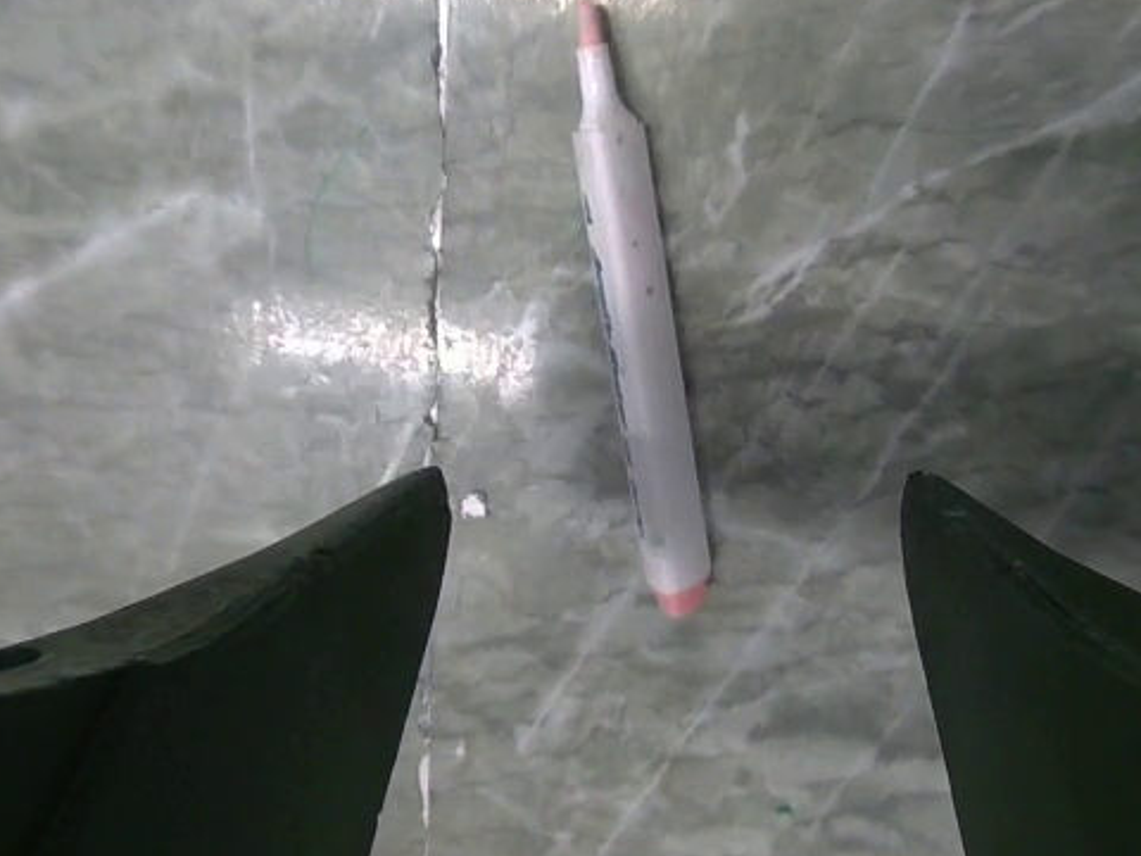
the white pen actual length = 0.12 m.
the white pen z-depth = 0.16 m.
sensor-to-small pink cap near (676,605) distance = 0.19 m.
